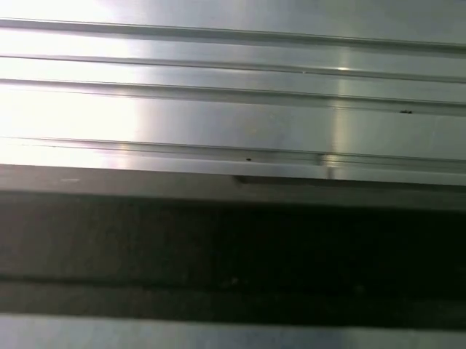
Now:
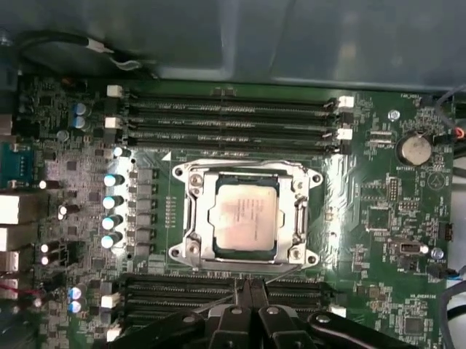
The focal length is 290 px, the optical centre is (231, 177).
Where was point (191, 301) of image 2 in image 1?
out of view
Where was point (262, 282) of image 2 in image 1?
out of view
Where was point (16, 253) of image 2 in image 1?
out of view
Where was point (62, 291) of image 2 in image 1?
out of view
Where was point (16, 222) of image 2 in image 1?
out of view
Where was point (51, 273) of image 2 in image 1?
out of view
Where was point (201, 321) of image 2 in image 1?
on the gripper
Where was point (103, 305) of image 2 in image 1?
out of view
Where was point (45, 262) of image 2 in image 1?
out of view
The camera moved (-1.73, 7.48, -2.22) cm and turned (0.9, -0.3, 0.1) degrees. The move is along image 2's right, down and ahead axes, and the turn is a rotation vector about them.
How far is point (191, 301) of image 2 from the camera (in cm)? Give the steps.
Match in image 1: out of view, so can't triangulate
Depth by eye ~ 19.6 cm
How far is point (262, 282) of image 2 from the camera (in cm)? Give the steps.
Match in image 1: out of view, so can't triangulate
Depth by eye ~ 14.7 cm
